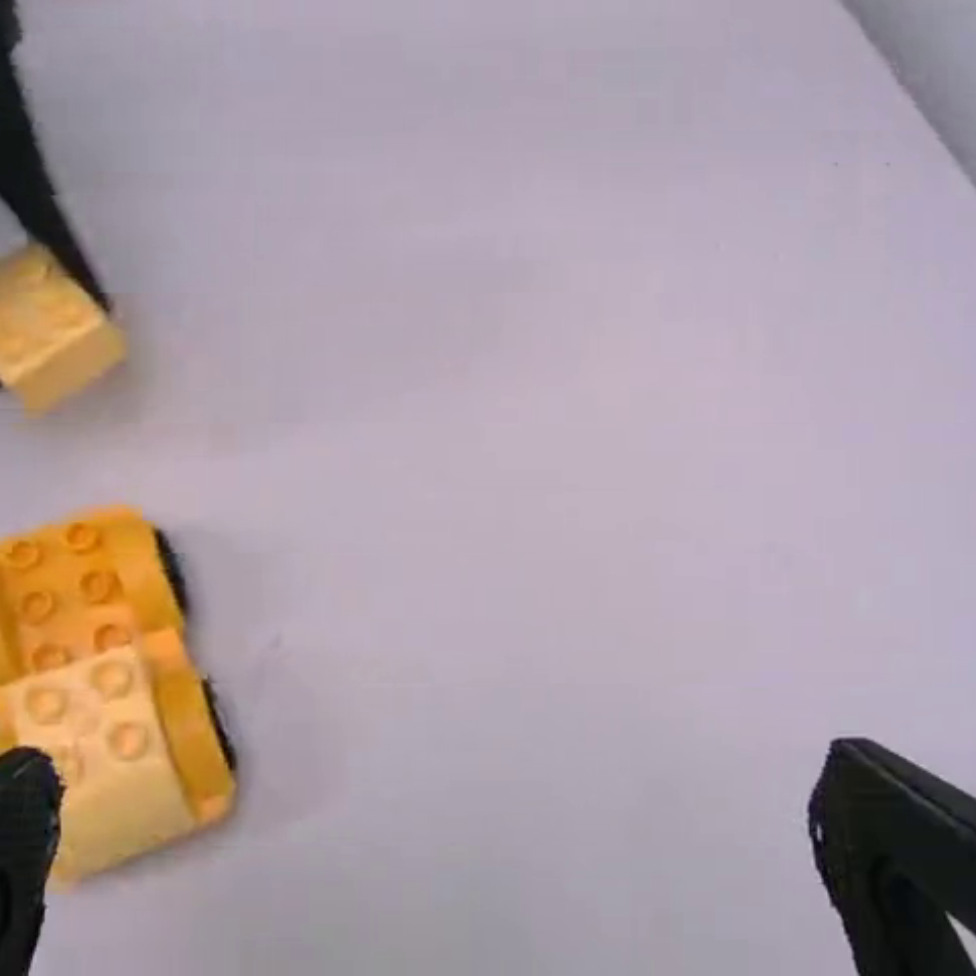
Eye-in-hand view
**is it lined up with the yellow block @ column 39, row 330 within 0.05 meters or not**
nope

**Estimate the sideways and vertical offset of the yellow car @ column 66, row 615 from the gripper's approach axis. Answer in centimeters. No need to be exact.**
left: 10 centimeters; down: 5 centimeters

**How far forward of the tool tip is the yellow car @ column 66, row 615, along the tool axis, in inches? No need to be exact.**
4 inches

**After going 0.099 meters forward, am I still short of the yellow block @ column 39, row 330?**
yep

